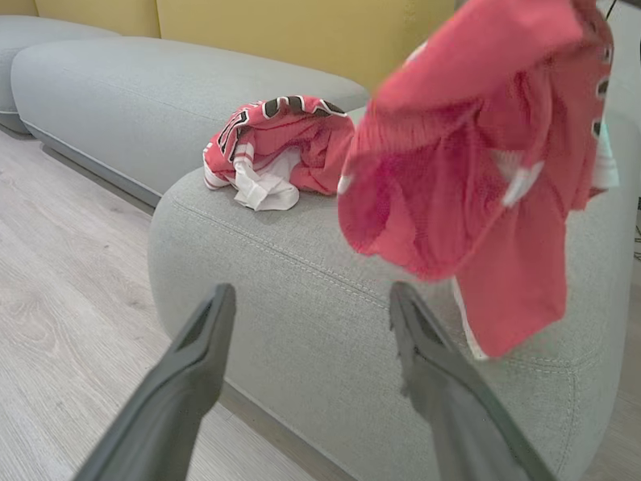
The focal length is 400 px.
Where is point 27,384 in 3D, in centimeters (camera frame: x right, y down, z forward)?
(-49.1, 24.0, 63.9)

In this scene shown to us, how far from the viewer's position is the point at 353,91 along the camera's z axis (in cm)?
109.3

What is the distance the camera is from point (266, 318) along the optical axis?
0.431m

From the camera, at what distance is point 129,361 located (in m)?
0.695

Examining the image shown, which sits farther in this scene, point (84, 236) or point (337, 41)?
point (337, 41)

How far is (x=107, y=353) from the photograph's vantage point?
707mm

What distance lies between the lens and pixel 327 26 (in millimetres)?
1202

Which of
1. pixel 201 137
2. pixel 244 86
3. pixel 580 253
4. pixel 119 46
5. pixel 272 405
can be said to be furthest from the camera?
pixel 119 46

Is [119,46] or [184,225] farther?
[119,46]

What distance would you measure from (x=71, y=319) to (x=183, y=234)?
446 millimetres

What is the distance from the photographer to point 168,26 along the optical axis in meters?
1.674

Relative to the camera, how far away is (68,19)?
6.902ft

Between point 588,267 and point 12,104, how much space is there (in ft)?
6.164

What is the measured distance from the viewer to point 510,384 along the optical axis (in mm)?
321

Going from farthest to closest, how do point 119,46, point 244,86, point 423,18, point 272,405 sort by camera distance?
point 119,46 → point 423,18 → point 244,86 → point 272,405

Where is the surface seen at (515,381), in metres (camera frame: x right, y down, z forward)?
(0.161, 0.117, 0.321)

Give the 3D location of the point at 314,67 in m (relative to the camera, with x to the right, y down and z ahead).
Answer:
(-0.021, -0.562, 1.282)

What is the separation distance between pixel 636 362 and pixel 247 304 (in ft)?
2.687

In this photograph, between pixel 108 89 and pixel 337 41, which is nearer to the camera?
pixel 108 89

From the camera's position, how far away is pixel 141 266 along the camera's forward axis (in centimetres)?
92.6

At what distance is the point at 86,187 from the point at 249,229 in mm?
1047

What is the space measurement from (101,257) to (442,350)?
1.022 metres

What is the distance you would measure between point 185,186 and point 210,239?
0.355ft
